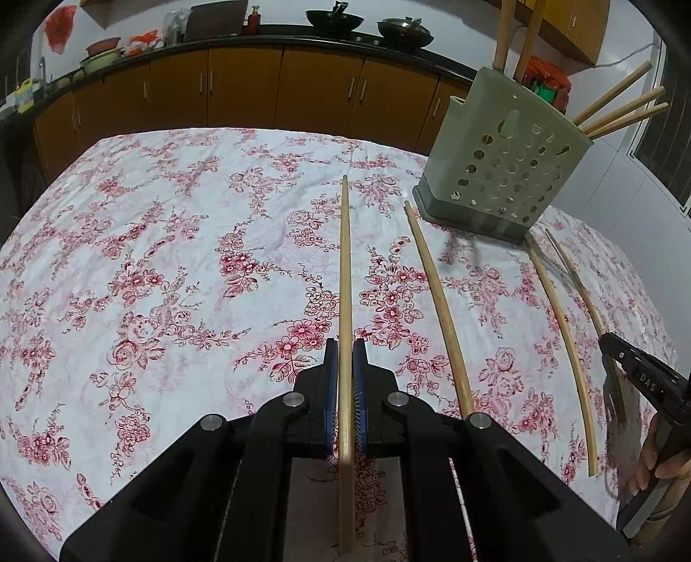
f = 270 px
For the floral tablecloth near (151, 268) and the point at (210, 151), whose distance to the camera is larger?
The point at (210, 151) lies farther out.
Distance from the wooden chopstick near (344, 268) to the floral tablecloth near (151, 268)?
Just about 0.125 metres.
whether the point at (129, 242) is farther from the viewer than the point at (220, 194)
no
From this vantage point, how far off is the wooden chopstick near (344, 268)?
Roughly 0.166 metres.
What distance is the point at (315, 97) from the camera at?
Around 1.061 metres.
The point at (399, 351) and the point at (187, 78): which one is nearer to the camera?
The point at (399, 351).
